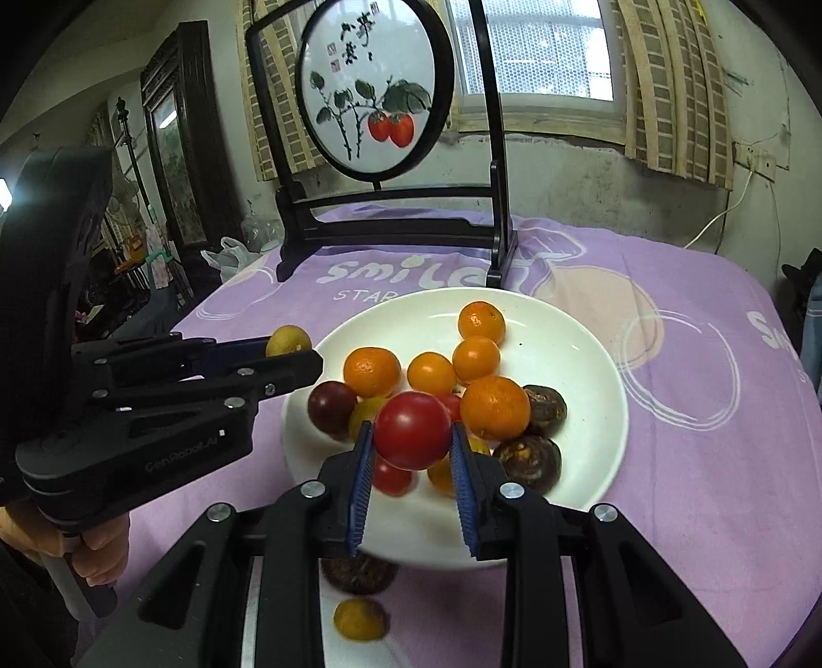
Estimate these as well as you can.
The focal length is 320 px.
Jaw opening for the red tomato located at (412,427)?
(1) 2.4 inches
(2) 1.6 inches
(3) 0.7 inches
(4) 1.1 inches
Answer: 4
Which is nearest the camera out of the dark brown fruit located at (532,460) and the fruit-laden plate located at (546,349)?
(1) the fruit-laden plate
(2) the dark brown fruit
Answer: 2
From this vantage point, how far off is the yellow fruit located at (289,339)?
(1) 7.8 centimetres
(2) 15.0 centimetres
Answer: 2
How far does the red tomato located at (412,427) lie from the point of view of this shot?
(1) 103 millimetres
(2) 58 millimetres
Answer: 1
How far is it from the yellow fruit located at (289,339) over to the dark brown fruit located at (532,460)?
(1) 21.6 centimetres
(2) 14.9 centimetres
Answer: 2
